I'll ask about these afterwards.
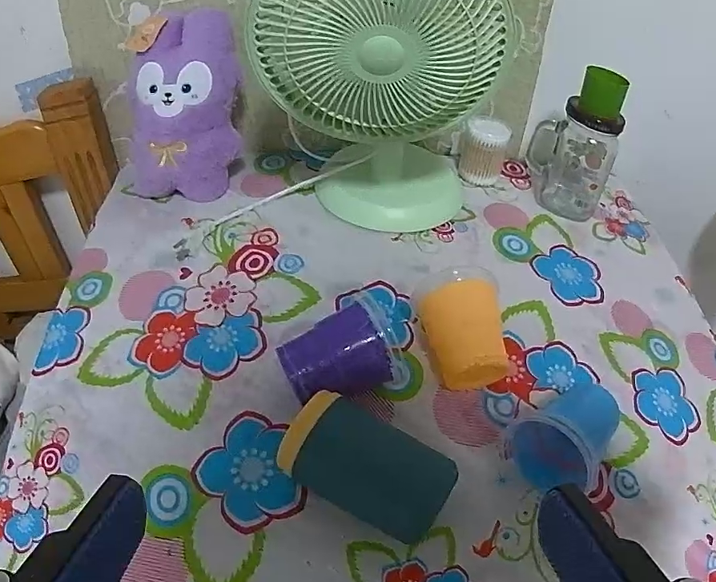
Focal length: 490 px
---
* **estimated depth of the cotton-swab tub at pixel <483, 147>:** 22.6 in
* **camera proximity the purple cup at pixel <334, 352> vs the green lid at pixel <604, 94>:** the purple cup
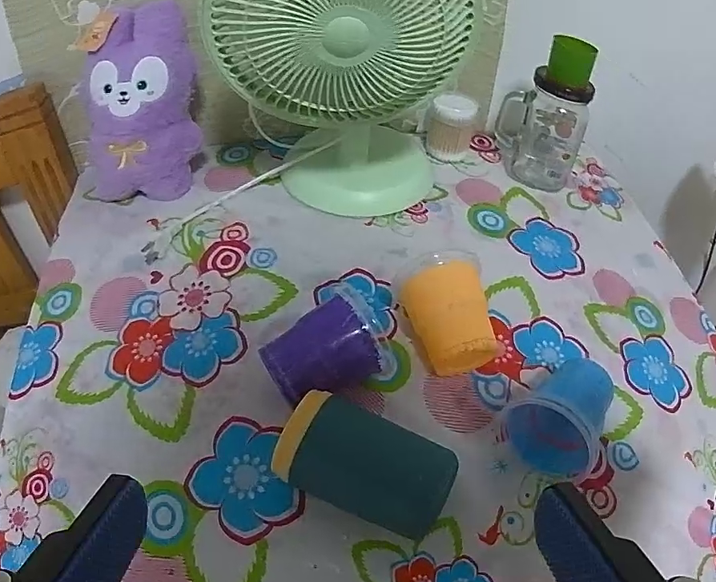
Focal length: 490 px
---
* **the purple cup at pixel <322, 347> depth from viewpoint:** 13.2 in
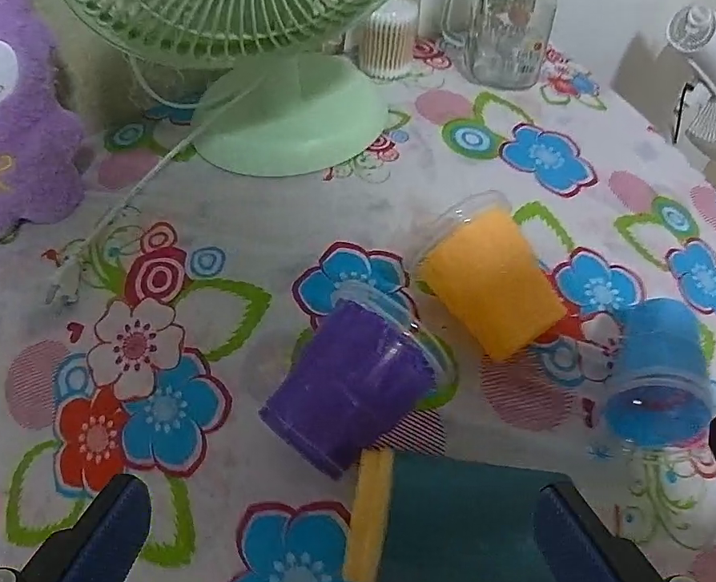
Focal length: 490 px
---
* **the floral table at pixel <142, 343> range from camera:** 11.7 in
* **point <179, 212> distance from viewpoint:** 14.3 in
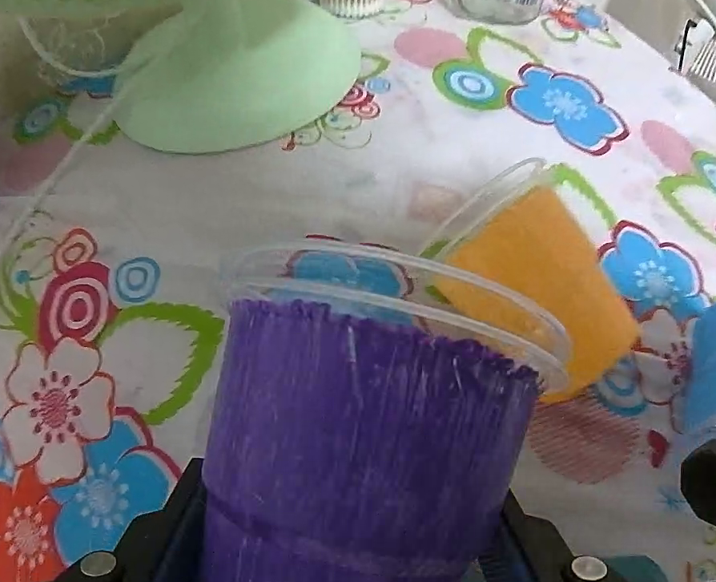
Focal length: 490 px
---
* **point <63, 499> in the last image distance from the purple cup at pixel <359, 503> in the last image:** 7.3 in
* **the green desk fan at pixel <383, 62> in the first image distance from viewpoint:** 13.9 in
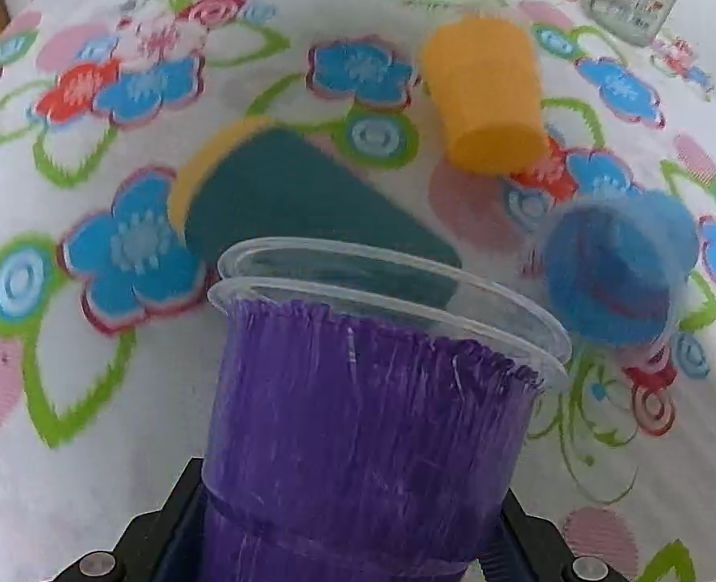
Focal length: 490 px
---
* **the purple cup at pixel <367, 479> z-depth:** 2.7 in
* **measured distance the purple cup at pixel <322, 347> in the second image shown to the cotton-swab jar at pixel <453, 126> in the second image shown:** 14.1 in
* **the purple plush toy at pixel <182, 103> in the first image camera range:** 19.3 in
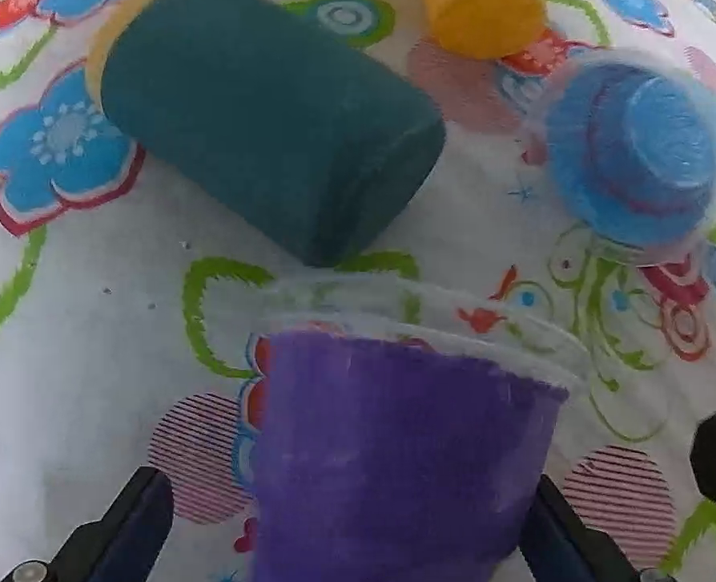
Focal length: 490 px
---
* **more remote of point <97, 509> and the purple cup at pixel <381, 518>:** point <97, 509>
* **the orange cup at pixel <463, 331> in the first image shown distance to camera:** 14.6 in
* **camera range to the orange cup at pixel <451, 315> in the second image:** 14.3 in
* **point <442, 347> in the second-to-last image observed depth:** 2.7 in
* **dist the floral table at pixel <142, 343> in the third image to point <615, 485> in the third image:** 12.2 in
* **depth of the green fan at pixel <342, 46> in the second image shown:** 13.2 in
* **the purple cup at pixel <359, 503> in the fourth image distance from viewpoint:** 2.7 in
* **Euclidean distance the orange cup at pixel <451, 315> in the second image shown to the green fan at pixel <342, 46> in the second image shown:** 8.6 in
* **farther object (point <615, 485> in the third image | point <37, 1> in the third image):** point <37, 1> in the third image
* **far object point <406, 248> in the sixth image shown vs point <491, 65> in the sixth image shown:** point <491, 65> in the sixth image shown
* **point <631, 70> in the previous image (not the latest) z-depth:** 14.6 in
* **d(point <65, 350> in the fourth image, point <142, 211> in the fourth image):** 3.5 in
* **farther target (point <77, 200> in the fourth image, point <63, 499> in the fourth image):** point <77, 200> in the fourth image
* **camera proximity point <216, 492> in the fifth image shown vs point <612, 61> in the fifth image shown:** point <216, 492> in the fifth image shown
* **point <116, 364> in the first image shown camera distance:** 15.6 in
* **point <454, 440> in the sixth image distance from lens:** 3.0 in
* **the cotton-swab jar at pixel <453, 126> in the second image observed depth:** 22.3 in
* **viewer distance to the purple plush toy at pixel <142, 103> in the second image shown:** 17.9 in
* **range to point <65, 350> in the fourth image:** 8.5 in
